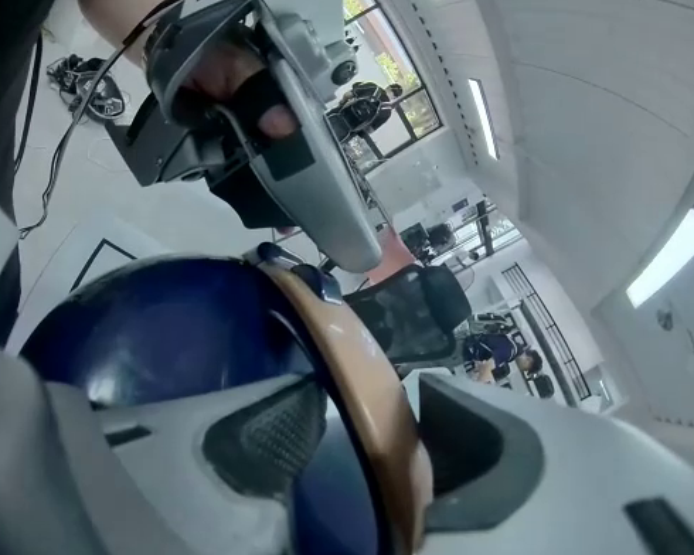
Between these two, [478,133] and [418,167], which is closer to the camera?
[478,133]

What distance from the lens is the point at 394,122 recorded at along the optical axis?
3.480 metres

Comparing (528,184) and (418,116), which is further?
(418,116)

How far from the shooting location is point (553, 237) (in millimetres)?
2292

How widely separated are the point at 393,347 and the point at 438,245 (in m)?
5.118

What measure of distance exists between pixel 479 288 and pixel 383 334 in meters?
7.347

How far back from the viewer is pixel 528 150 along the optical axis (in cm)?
184.8

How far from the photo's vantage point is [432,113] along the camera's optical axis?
325.9 cm

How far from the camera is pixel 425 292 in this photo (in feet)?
3.233

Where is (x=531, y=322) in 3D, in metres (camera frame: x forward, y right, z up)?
(2.194, 2.419, -0.621)

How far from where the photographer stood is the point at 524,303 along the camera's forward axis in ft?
7.668

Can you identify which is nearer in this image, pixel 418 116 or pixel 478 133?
pixel 478 133

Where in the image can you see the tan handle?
(357, 375)

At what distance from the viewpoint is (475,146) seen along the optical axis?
3.251m

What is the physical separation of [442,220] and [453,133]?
218.2 centimetres

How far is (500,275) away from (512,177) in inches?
209.84

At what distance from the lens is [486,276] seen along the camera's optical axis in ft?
22.223

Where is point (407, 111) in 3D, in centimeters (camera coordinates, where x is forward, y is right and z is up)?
(328.6, 105.0, 314.3)
